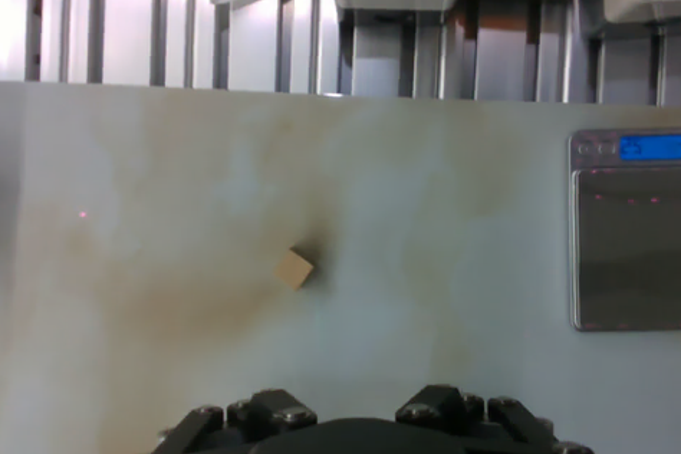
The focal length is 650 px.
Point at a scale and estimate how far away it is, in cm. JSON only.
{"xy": [658, 184], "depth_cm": 39.8}
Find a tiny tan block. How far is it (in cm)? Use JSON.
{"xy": [295, 267], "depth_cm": 40.2}
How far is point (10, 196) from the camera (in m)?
0.411
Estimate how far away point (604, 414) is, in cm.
41.2
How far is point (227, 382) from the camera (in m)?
0.412
